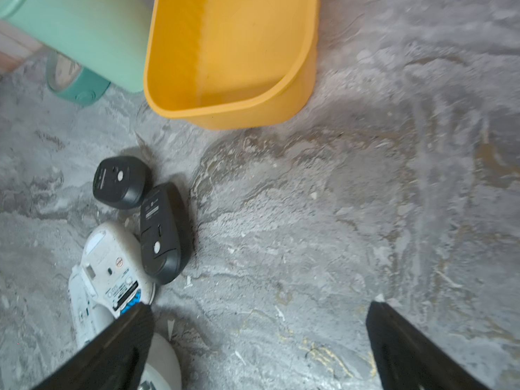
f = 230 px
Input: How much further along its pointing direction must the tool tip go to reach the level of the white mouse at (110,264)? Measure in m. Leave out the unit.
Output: 0.13
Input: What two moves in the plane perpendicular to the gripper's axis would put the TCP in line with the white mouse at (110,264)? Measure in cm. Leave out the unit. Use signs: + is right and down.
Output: -17, 10
